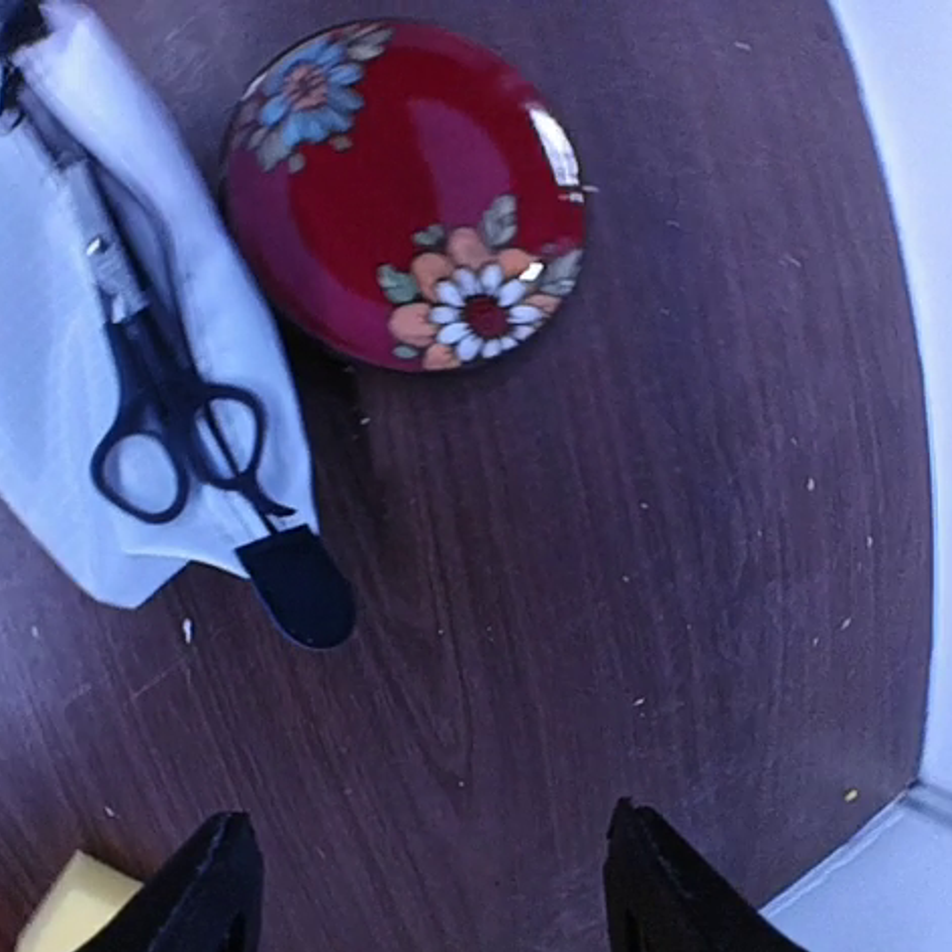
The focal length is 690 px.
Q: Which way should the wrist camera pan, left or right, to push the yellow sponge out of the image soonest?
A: right
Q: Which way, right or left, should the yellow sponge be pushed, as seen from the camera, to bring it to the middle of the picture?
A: right
